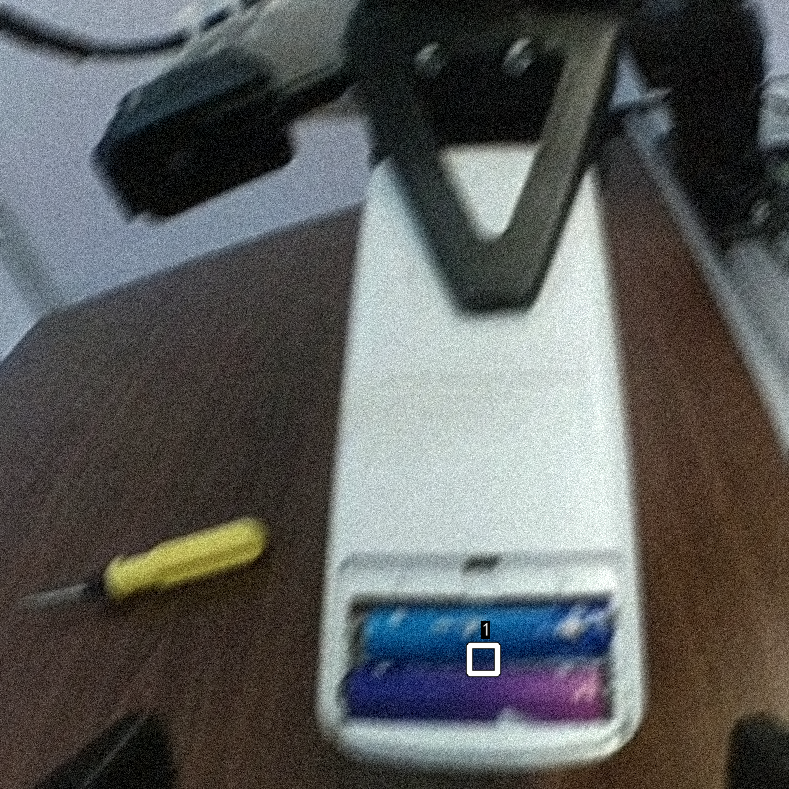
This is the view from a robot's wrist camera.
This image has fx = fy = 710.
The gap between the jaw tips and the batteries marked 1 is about 2.1 cm.
